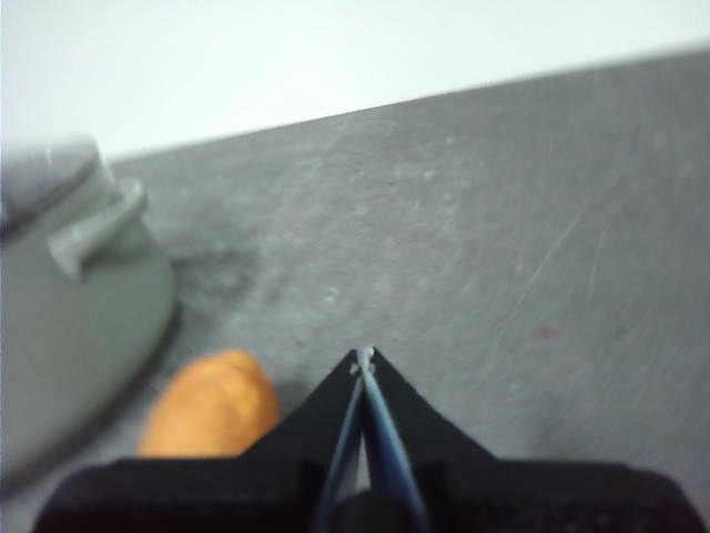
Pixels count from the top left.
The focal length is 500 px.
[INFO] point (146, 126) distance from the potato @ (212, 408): 31 inches.
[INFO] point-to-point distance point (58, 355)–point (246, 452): 10 inches.
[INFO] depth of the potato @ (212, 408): 9 inches.
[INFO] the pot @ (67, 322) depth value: 12 inches.
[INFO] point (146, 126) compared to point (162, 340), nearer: Point (162, 340).
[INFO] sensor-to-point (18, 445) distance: 11 inches.
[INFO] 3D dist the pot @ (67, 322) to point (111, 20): 26 inches.
